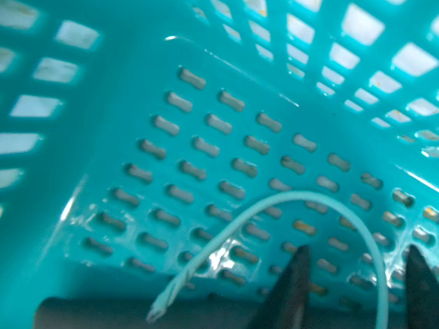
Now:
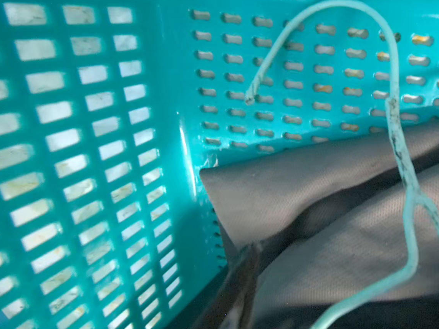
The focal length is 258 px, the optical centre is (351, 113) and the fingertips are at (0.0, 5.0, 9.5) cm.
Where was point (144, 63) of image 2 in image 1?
[64, 107]
